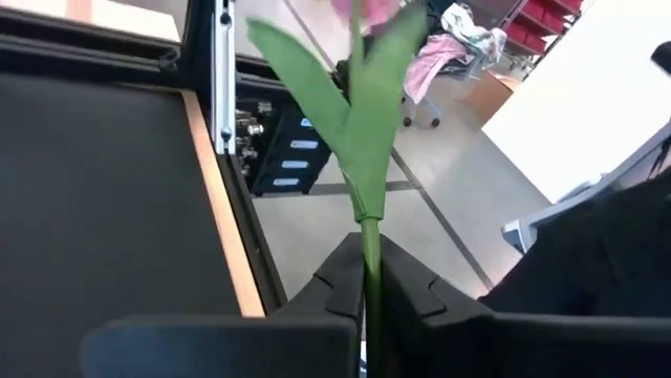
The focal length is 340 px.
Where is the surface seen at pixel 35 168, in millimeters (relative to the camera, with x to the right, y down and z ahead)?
(-224, -17, 249)

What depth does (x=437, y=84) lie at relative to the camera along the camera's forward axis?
3.516 meters

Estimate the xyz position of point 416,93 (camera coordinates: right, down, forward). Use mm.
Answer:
(552, -683, 2370)

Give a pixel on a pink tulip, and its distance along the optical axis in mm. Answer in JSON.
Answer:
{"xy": [361, 147], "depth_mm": 99}

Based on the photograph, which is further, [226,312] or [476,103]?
[476,103]

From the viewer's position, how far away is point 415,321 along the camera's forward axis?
6.1 cm

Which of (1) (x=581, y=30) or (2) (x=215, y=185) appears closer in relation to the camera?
(2) (x=215, y=185)

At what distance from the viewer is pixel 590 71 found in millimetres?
2665

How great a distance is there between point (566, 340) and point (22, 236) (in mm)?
290

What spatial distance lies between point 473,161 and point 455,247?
3.633 ft

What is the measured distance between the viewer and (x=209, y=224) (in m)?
0.283

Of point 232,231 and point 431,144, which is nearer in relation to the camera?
point 232,231

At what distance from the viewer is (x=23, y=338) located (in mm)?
184

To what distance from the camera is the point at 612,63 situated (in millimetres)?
2561

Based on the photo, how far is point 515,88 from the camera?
326.0 centimetres

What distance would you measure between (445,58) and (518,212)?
119.9 cm

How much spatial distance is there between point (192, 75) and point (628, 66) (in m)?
3.242

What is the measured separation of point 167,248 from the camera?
25.3 centimetres
